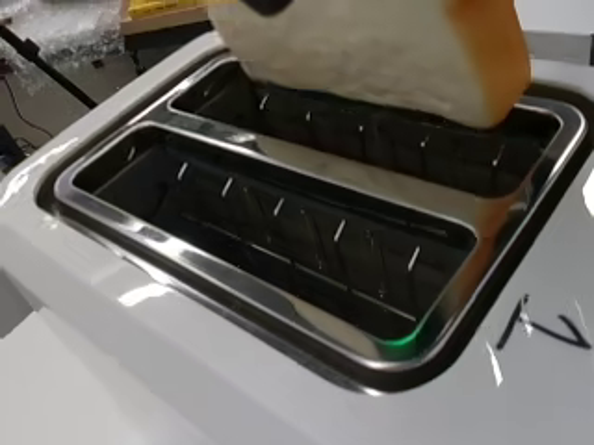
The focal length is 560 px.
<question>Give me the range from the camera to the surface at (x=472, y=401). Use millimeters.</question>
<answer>~107 mm.</answer>
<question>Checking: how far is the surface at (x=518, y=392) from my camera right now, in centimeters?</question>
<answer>~10.6 cm.</answer>
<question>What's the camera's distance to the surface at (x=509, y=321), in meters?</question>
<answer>~0.117 m.</answer>
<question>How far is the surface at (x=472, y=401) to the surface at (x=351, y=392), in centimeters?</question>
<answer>~2.4 cm.</answer>
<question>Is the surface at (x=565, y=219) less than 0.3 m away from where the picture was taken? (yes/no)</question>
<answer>Yes.</answer>
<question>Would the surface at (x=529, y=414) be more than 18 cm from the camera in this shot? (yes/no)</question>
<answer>No.</answer>
